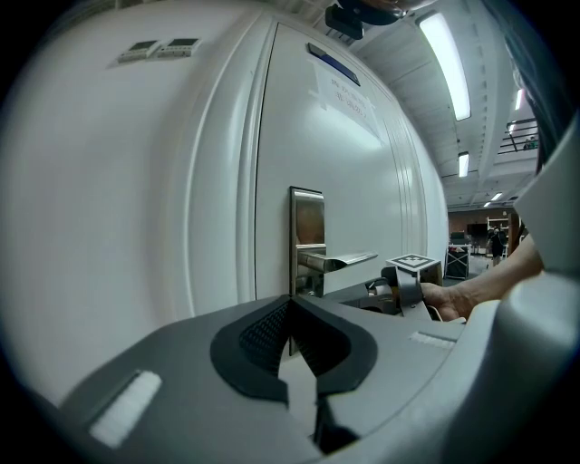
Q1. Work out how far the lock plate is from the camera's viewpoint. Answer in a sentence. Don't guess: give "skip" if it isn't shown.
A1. I'd say 23.3 centimetres.

